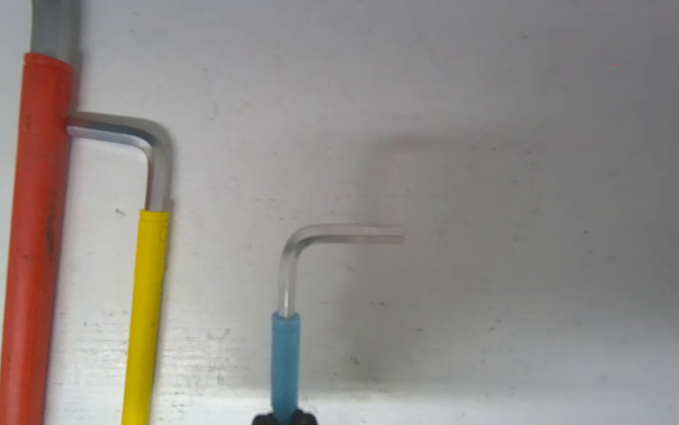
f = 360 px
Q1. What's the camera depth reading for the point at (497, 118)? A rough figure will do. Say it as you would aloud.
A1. Fourteen centimetres.

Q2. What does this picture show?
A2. Three L-shaped hex keys with coloured sleeves are seen against a scuffed pale surface, with dark gripper tips at the bottom edge by one of them.

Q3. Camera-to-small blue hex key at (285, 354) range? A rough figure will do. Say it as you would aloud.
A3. Eight centimetres.

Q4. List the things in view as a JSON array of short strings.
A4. ["red hex key", "yellow hex key", "blue hex key", "dark gripper tips", "pale scuffed surface"]

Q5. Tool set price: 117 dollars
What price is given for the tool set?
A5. 117 dollars

